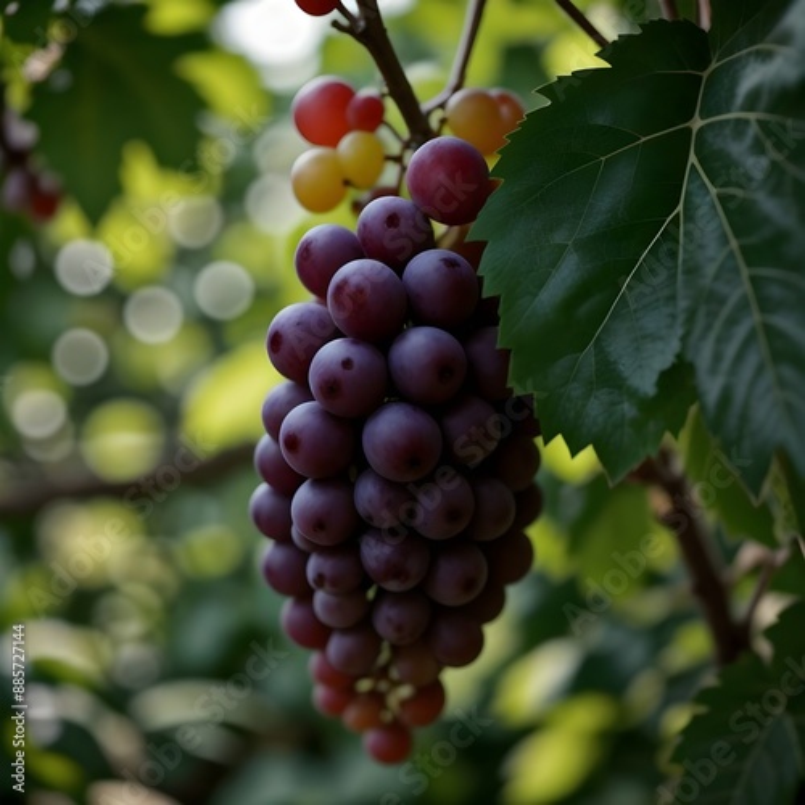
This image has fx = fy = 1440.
gripper aperture needed for the grape stem seen at (697,556)? Report lengths in inches. Digits only. Answer: 0.4
Would a 1.9 inches slot accommodate the bunch of grapes seen at (395,456) widthwise? Answer: Nope.
Quick check: width of the unripe grape seen at (317,179)? Report lengths in inches. Digits only. Answer: 0.6
Roughly how long would you say the bunch of grapes seen at (395,456) is? Report lengths in inches. Digits only. Answer: 6.2
